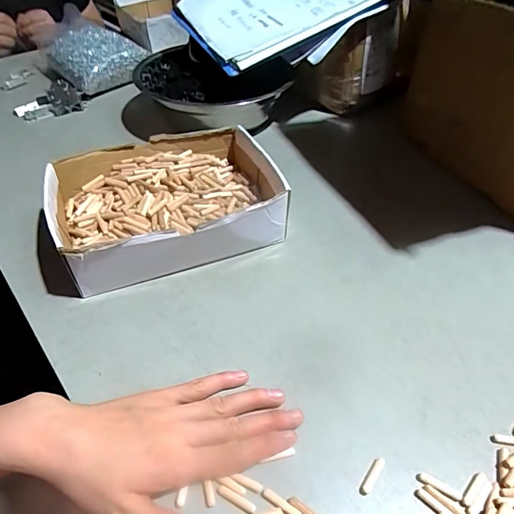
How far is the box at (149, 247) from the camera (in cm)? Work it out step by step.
Edges: (36, 249), (289, 186)
Real size ≈ 30.5 cm
Apparent size = √((289 - 36)² + (249 - 186)²) = 261 px
Focal length ≈ 400 px
Depth = focal length · real size / apparent size = 400 · 30.5 / 261 = 46.7 cm
